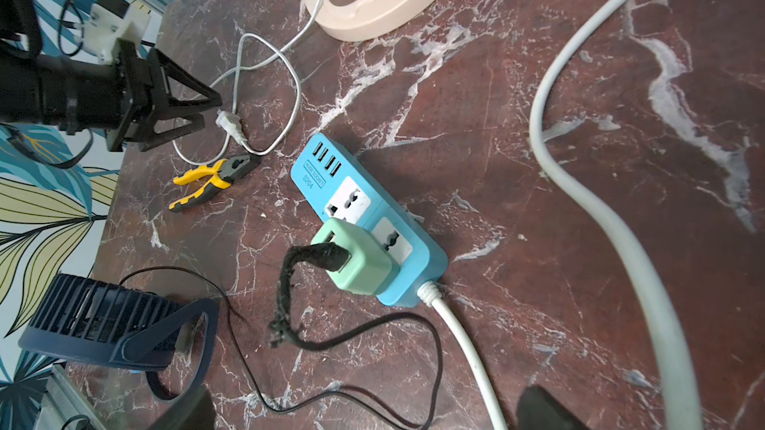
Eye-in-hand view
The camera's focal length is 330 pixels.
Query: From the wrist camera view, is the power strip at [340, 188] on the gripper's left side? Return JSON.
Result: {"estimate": true}
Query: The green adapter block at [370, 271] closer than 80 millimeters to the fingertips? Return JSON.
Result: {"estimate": false}
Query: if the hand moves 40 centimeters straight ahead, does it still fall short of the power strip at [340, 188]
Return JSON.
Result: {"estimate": false}
